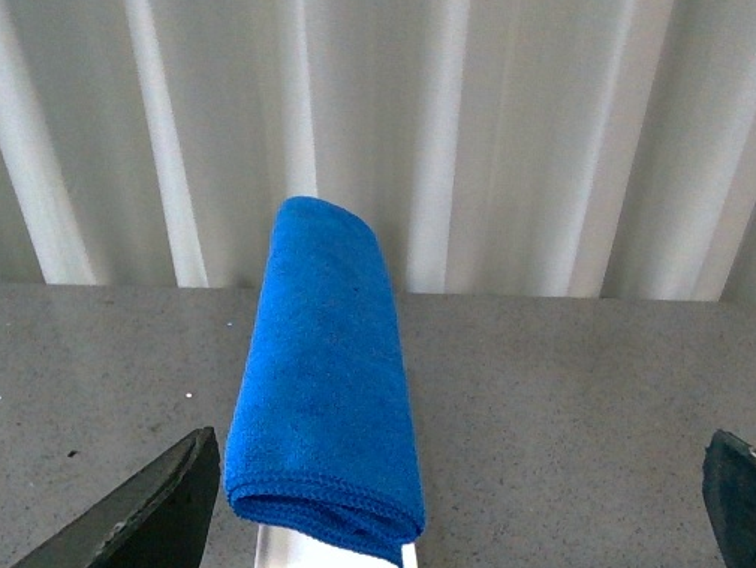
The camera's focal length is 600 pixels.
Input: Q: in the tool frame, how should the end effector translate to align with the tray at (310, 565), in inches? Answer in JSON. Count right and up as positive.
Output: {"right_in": -3, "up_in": -10}
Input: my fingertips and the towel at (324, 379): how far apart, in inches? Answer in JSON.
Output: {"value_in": 9}
